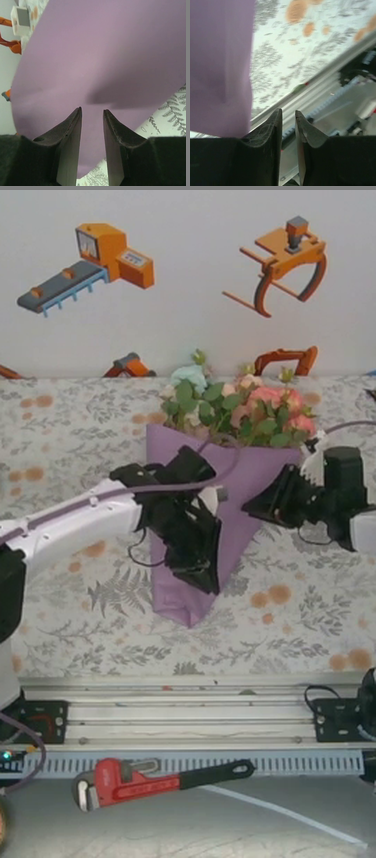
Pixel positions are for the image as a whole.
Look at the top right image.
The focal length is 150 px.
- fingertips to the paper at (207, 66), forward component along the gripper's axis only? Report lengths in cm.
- The paper at (207, 66) is 5.2 centimeters ahead.
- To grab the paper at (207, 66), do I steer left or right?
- Left.
